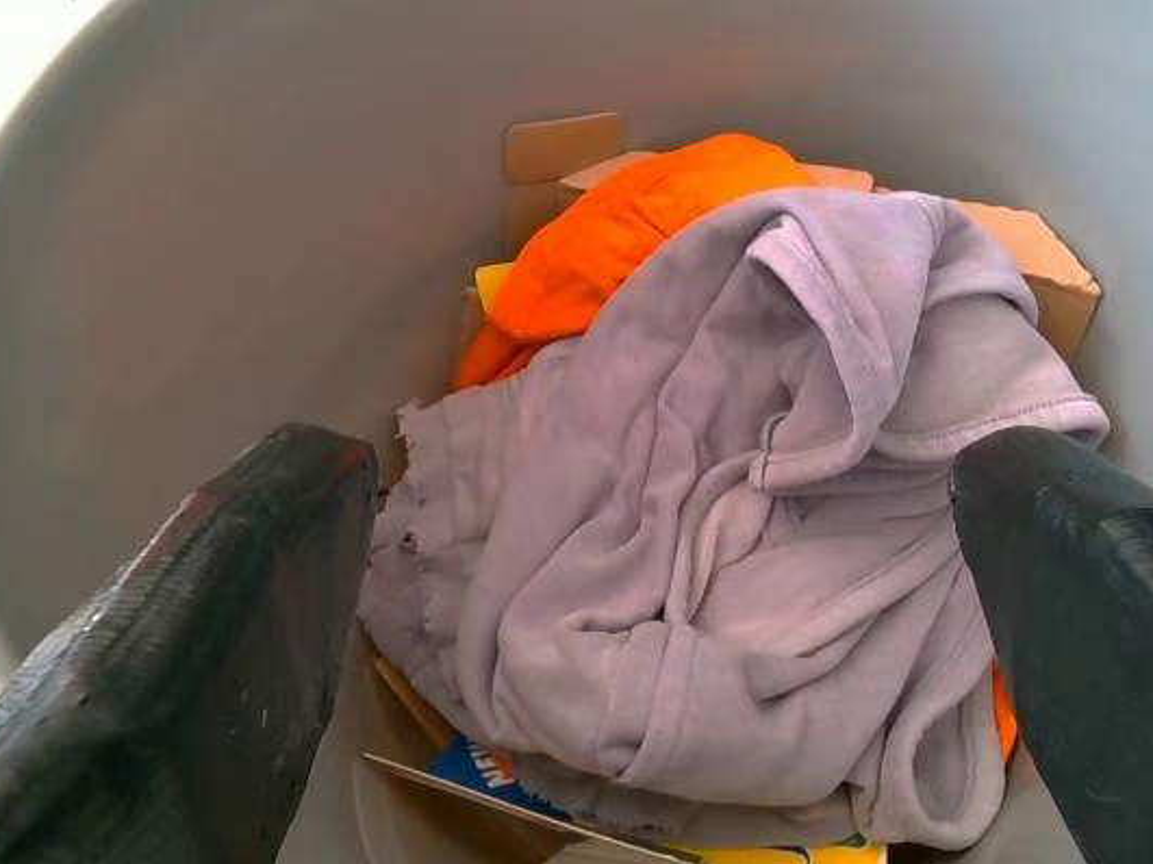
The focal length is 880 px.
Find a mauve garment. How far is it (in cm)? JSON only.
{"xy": [771, 526], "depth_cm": 29.9}
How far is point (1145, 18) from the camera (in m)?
0.24
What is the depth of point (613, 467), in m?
0.31
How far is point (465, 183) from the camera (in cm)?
33.3
